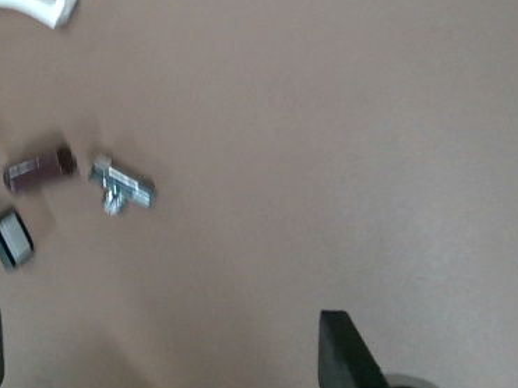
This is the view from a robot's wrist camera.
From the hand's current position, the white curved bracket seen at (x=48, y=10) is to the left.
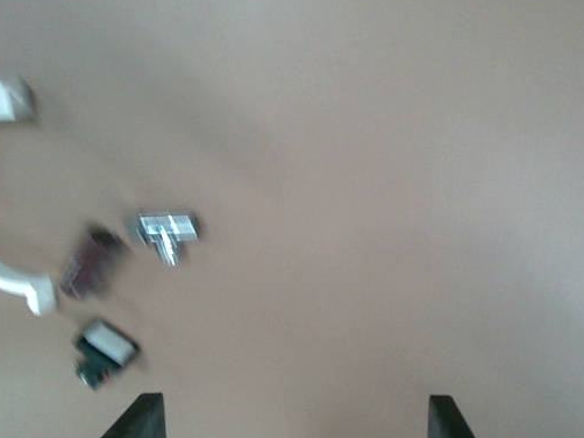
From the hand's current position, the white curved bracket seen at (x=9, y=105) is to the left.
